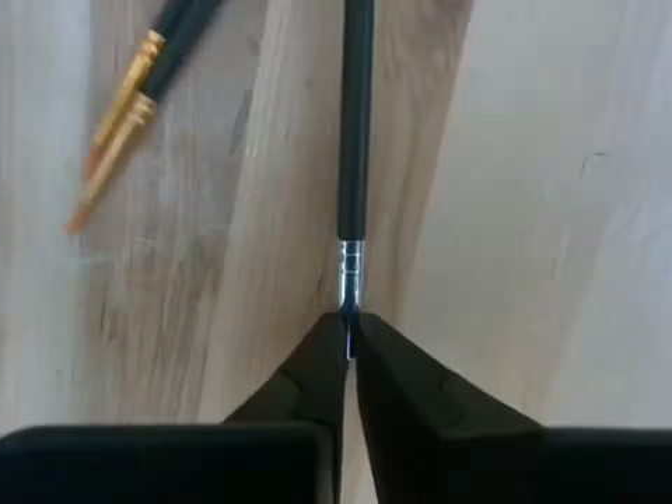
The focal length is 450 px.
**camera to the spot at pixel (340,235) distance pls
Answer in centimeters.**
10.0 cm.

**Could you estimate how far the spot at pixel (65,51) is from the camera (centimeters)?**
8.8 cm.

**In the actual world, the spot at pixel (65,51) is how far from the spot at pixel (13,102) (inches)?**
0.6 in.

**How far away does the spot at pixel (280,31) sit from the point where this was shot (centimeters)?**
9.2 cm.

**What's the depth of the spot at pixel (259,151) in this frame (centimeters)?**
9.6 cm.

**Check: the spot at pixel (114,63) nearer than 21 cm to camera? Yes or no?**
Yes.

